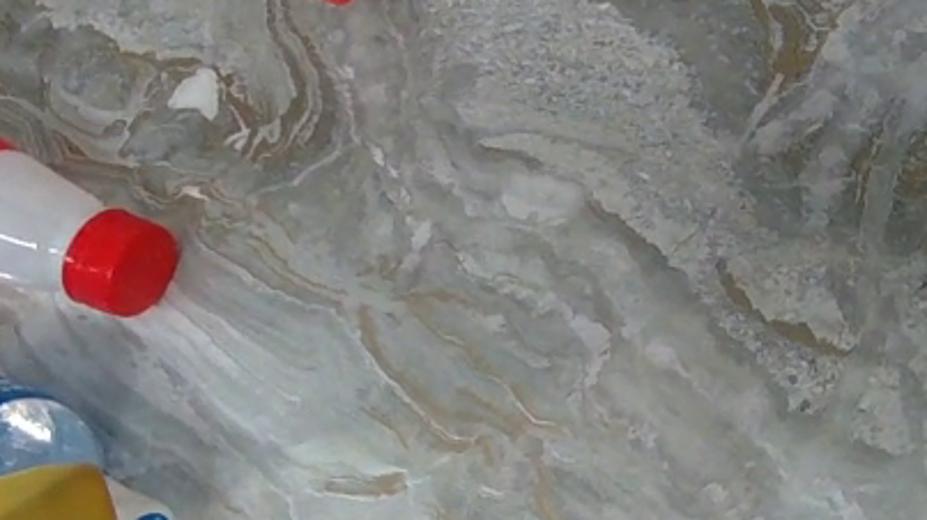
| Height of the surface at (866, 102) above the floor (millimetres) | 0 |
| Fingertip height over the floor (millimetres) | 140 |
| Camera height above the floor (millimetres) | 236 |
